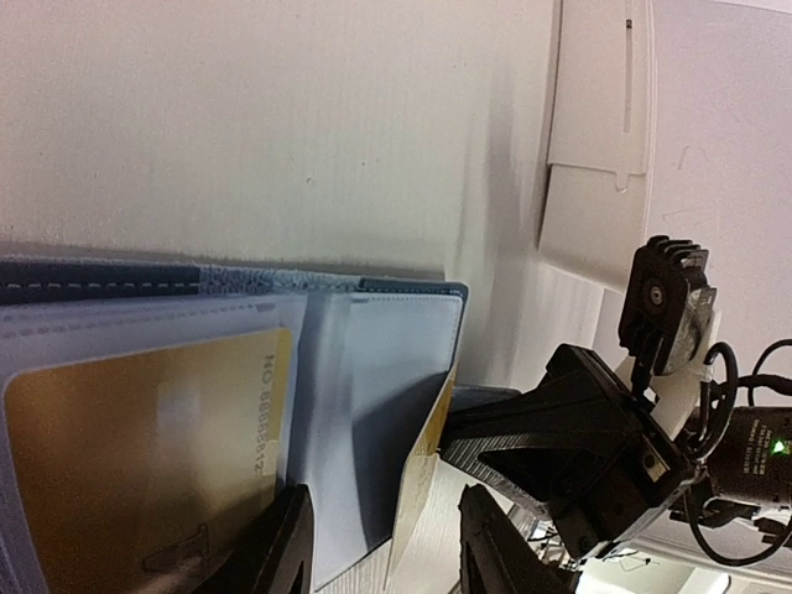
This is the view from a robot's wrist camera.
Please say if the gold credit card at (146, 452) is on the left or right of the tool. Left.
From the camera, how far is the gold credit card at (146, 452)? ~5.8 cm.
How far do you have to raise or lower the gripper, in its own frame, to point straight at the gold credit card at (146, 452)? 3.9 cm up.
